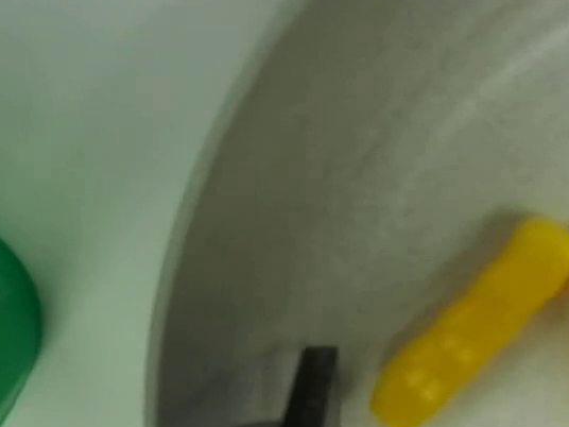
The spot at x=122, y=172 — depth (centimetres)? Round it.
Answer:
18 centimetres
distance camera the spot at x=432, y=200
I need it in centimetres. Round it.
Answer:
16 centimetres
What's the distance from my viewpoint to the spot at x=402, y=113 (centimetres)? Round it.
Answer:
15 centimetres
